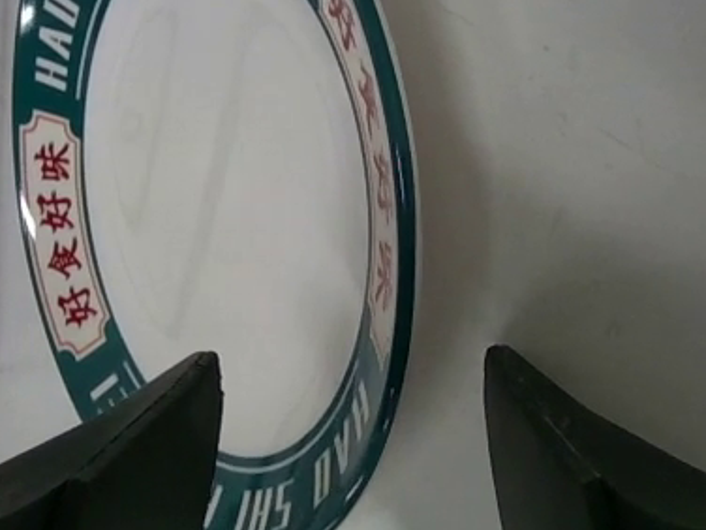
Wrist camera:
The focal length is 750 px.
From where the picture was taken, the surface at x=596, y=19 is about 12 centimeters away.
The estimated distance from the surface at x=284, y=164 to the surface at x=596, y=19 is 9 centimeters.
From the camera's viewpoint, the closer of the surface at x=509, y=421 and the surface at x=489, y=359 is the surface at x=509, y=421.
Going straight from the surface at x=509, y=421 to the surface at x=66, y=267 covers 21 centimeters.
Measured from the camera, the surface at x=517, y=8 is 13 centimeters away.
